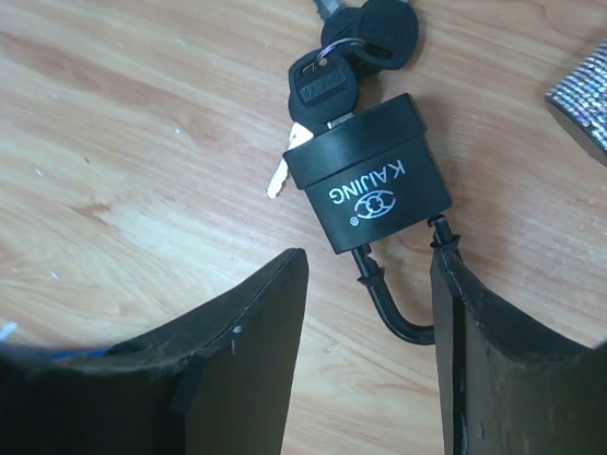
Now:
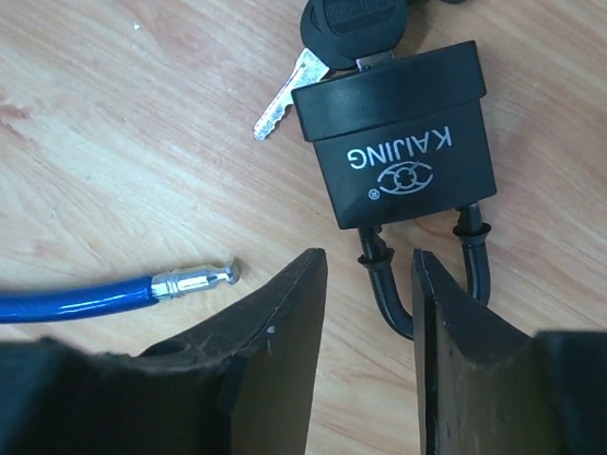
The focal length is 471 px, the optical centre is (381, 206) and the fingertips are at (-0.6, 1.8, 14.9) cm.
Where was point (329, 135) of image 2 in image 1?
[313, 181]
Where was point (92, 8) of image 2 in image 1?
[147, 124]
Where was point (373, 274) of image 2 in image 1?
[370, 289]
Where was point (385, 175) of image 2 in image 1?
[359, 205]
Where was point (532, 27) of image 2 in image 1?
[462, 75]
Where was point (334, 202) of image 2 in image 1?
[327, 234]
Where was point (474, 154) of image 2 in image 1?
[425, 177]
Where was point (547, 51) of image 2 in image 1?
[479, 90]
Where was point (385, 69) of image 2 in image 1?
[343, 125]
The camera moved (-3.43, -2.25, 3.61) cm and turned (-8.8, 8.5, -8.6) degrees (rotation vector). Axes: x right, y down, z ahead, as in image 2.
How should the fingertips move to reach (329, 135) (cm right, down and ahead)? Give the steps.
Match in image 1: (313, 181)
Lens distortion: small
Corrected for the turn = (313, 181) rotated by (8.8, -8.5, 8.6) degrees = (248, 89)
Parallax in x = 248 - 329 = -81 px
Pixels from centre = 248 - 381 = -133 px
Depth = (focal length × move right - pixels from centre × move ahead) / parallax = (471 × (-3.43) - (-133) × 3.61) / (-81) = (-1615.53 - (-480.13)) / (-81) = -1135.4 / (-81) = 14.0 cm
Right of the camera = (x - centre x) × depth / focal length = (329 - 381) × 14.0 / 471 = -1.5 cm
Down from the camera = (y - centre y) × depth / focal length = (135 - 206) × 14.0 / 471 = -2.1 cm
From the fingertips = (right, down, depth) - fingertips = (-1.5, -2.1, 14.0) - (-0.6, 1.8, 14.9) = (-0.9, -3.9, -0.9) cm
Would the fingertips close on that exact spot? no
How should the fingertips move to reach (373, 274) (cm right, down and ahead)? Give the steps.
Match in image 1: (370, 289)
Lens distortion: small
Corrected for the turn = (370, 289) rotated by (8.8, -8.5, 8.6) degrees = (293, 209)
Parallax in x = 293 - 373 = -80 px
Pixels from centre = 293 - 381 = -88 px
Depth = (focal length × move right - pixels from centre × move ahead) / parallax = (471 × (-3.43) - (-88) × 3.61) / (-80) = (-1615.53 - (-317.68)) / (-80) = -1297.85 / (-80) = 16.2 cm
Right of the camera = (x - centre x) × depth / focal length = (373 - 381) × 16.2 / 471 = -0.3 cm
Down from the camera = (y - centre y) × depth / focal length = (274 - 206) × 16.2 / 471 = 2.3 cm
From the fingertips = (right, down, depth) - fingertips = (-0.3, 2.3, 16.2) - (-0.6, 1.8, 14.9) = (0.3, 0.5, 1.3) cm
Would the fingertips close on that exact spot? maybe
